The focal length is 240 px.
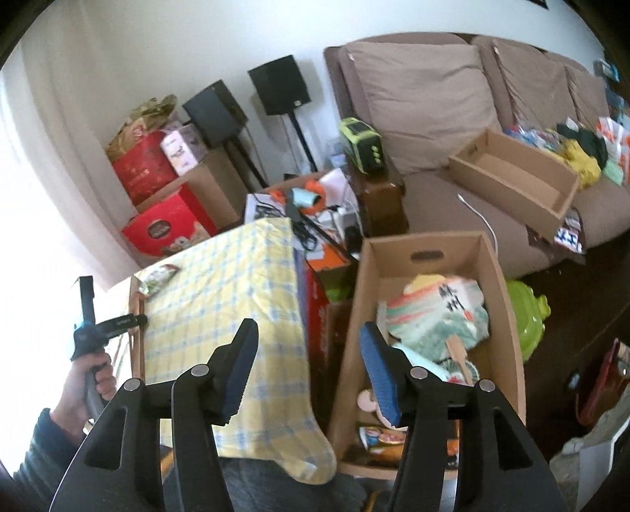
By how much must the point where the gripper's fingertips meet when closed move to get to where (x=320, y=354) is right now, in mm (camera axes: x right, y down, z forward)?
(20, 132, 286)

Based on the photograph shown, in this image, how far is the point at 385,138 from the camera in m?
0.691

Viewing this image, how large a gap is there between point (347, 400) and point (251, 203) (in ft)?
2.266

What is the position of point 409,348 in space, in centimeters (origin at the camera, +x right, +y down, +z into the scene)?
(15.8, 13.7, 33.8)

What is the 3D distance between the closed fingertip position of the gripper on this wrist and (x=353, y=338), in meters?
0.211

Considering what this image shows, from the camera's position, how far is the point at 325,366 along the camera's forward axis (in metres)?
0.427

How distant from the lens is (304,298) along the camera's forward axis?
0.404 m

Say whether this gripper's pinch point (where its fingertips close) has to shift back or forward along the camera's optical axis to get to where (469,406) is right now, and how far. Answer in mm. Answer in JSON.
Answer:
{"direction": "back", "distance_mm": 73}

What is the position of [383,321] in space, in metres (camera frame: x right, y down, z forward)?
(0.136, 0.109, 0.418)

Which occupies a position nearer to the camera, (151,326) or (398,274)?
(151,326)

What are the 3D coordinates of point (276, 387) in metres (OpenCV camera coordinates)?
(-0.034, 0.132, 0.226)

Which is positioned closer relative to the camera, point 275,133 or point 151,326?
point 151,326

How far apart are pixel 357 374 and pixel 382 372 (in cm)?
26.8

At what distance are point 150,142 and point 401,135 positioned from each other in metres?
0.866

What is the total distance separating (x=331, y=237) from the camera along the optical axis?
0.674m

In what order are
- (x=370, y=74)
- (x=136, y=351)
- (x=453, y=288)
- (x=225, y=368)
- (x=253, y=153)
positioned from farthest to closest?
(x=253, y=153) → (x=370, y=74) → (x=453, y=288) → (x=136, y=351) → (x=225, y=368)

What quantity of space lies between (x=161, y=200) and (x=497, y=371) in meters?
1.000

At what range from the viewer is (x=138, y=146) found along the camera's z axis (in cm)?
64.3

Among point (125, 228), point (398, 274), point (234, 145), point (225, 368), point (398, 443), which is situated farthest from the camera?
point (234, 145)

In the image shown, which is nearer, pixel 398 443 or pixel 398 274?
pixel 398 443

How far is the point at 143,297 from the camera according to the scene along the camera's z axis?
39.9 centimetres

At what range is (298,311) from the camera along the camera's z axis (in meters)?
0.317

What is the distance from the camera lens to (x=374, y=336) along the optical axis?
96 millimetres

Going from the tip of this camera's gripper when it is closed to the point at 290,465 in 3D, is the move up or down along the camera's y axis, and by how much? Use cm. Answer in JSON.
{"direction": "down", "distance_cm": 16.3}

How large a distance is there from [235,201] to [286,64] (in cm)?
57.6

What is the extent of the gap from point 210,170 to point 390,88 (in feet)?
2.205

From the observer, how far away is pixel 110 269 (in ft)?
2.048
